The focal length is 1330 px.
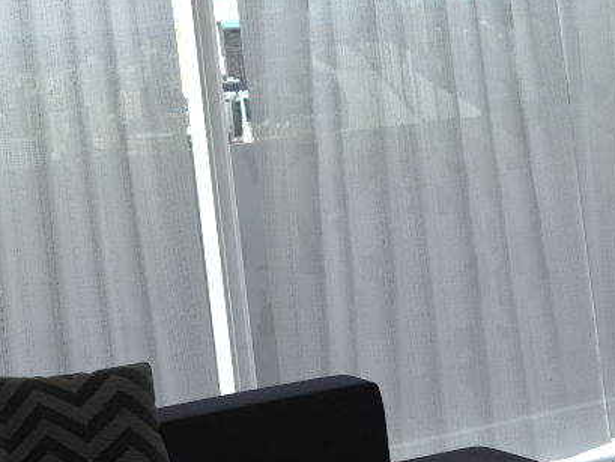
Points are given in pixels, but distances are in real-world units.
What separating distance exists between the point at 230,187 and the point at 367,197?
412 mm

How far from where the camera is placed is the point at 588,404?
4354mm

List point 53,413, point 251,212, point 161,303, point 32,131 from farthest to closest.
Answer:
1. point 251,212
2. point 161,303
3. point 32,131
4. point 53,413

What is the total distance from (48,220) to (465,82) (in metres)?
1.41

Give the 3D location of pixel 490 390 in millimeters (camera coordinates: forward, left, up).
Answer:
(4165, -557, -482)

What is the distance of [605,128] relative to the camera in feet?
14.4

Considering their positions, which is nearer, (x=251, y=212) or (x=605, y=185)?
(x=251, y=212)

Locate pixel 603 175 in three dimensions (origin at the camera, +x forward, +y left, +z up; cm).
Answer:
(439, -96, 18)

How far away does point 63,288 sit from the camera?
11.9 feet

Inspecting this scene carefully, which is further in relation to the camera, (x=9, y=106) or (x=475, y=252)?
(x=475, y=252)

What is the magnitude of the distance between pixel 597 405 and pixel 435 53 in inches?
49.2

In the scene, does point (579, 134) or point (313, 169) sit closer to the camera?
point (313, 169)

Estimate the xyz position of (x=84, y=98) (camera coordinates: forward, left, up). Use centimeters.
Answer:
(366, 62, 37)

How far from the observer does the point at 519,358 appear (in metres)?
4.22

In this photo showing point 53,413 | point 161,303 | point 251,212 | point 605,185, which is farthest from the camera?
point 605,185

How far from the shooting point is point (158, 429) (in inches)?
119

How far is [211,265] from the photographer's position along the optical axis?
156 inches

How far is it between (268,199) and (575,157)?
42.7 inches

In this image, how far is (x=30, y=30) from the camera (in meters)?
3.55

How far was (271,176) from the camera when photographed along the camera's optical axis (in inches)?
152

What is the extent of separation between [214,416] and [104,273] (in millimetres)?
710

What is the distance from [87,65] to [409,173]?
1036mm

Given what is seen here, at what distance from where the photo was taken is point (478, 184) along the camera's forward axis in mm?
4198
